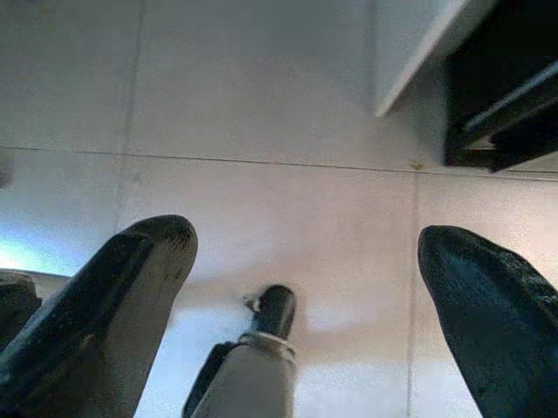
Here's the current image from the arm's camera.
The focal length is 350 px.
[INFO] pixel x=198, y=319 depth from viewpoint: 64cm
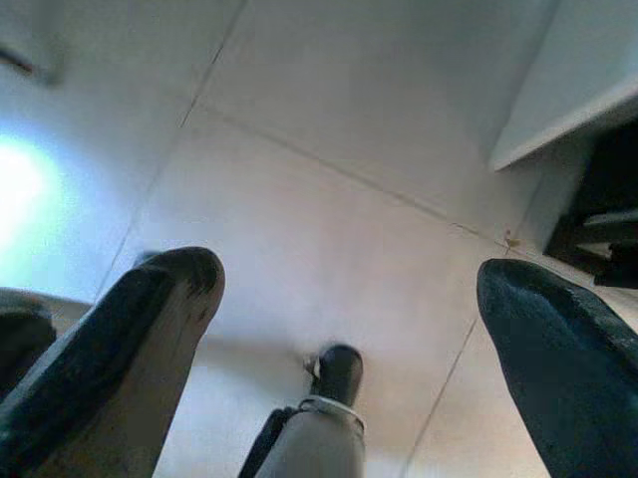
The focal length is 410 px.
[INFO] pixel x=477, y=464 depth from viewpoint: 62cm
